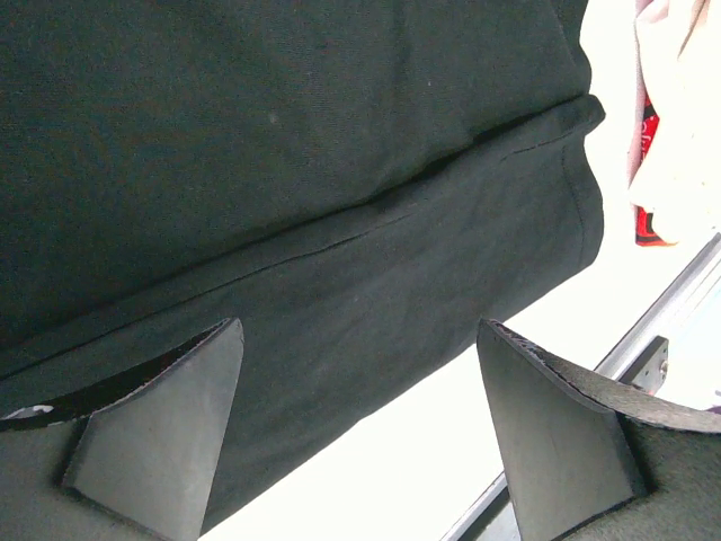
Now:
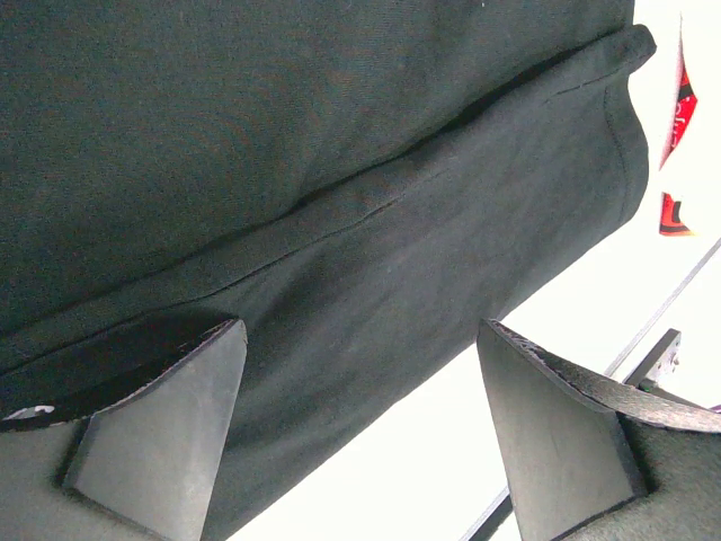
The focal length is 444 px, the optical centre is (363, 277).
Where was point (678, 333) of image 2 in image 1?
[665, 340]
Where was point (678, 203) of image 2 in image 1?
[651, 214]
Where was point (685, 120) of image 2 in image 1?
[649, 137]
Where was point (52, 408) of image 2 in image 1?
on the gripper
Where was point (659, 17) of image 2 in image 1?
[614, 47]
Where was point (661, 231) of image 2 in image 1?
[638, 242]
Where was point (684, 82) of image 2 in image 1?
[646, 103]
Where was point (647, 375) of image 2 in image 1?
[634, 381]
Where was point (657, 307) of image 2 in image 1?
[639, 314]
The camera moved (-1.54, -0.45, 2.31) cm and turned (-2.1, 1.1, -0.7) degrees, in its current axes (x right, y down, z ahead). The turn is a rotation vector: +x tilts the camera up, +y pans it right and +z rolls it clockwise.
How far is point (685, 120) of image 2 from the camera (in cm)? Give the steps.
In image 1: (649, 137)
Lens distortion: small
Without the rotation = (649, 137) rotated by (2.1, -1.1, 0.7) degrees = (642, 124)
Parallax in x = 642 - 685 = -43 px
Pixels from centre = 642 - 363 = 279 px
Depth = (focal length * move right - pixels from centre * move ahead) / parallax = (444 * (-1.54) - 279 * 2.31) / (-43) = (-683.76 - 644.49) / (-43) = -1328.25 / (-43) = 30.9 cm
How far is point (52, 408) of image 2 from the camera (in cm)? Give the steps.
In image 1: it moves with the camera, so can't triangulate
Depth ~ 7.7 cm
